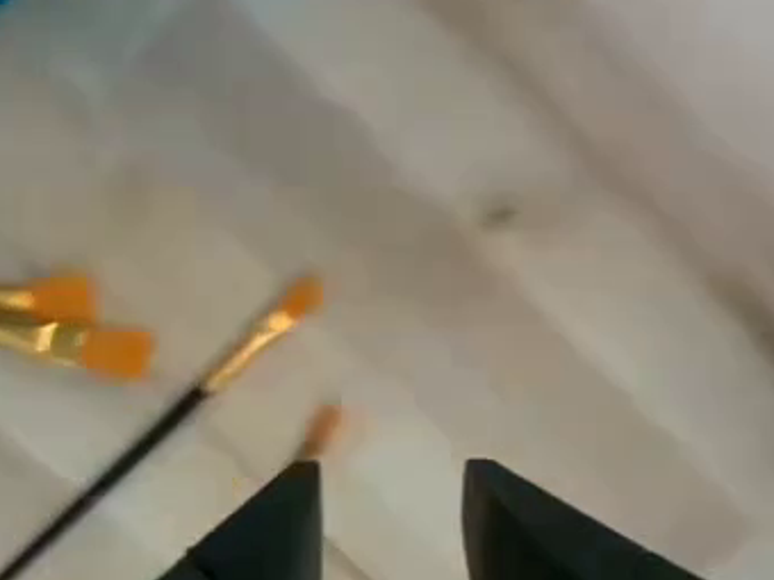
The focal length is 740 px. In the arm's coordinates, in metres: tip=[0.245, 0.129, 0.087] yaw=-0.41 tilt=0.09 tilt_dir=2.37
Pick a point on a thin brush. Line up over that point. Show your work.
Thin brush: at (105, 351)
Where the gripper would land: (408, 321)
Error right in the picture ≈ -0.084 m
Error up in the picture ≈ -0.008 m
Picture right, in the arm's axes = (cos(yaw), sin(yaw)) = (cos(-0.41), sin(-0.41)) = (0.917, -0.399)
Picture up, in the arm's axes = (-sin(yaw), cos(yaw)) = (0.399, 0.917)
Move = error right * picture right + error up * picture up = -0.084 * (0.917, -0.399) + (-0.008) * (0.399, 0.917) = (-0.080, 0.026) m
New position = tip + move = (0.245, 0.129) + (-0.080, 0.026) = (0.165, 0.155) m
Length of the move = sqrt((-0.080)^2 + 0.026^2) = 0.084 m
Lined up before the move (within 0.02 m)? 0.084 >= 0.02, so no
